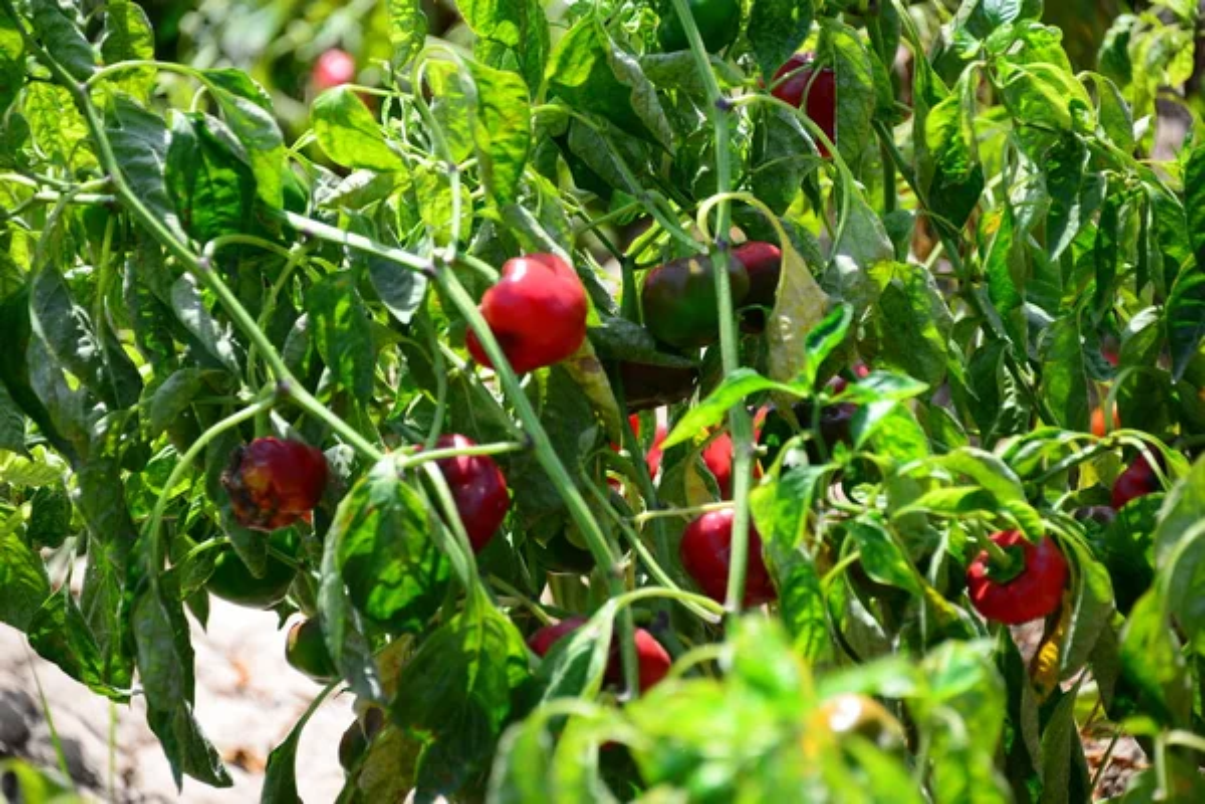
**Question:** Give me the width of the unripe green pepper located at <687, 300>, please. Measure in cm. Round it. Use a full sentence.
**Answer:** The breadth of the unripe green pepper located at <687, 300> is about 5 cm.

**Question:** How long does the ripe red pepper located at <613, 672> measure from end to end? Measure in cm. Round it. Use a full sentence.
**Answer:** A ruler laid along the ripe red pepper located at <613, 672> would read about 5 cm.

